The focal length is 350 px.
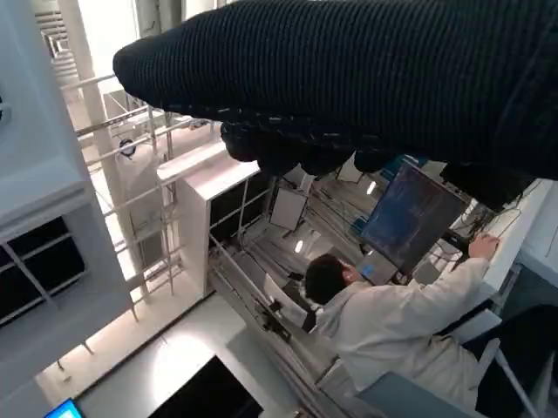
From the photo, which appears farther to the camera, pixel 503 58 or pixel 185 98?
pixel 185 98

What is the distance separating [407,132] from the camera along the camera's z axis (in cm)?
6.5

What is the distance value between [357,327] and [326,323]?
12.8 centimetres

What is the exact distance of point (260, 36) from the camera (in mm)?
69

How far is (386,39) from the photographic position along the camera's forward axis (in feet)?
0.20

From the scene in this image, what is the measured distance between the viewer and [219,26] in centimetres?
7.4

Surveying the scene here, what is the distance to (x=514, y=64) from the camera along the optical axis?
2.03 inches

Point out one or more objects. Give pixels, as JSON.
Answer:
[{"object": "person", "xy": [384, 321]}]

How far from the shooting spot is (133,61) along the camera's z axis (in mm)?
87

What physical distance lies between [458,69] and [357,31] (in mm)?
19

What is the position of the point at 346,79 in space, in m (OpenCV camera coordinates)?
(0.013, -0.024, 0.065)

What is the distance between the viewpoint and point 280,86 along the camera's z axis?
0.231ft

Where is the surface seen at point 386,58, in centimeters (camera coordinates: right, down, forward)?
(1.9, -2.6, 6.1)

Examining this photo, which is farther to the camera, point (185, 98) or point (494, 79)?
point (185, 98)

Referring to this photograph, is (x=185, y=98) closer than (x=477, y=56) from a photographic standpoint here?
No

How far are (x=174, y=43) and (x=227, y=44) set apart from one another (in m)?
0.01

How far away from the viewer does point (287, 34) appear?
2.63 inches

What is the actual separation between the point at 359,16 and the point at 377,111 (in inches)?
0.66
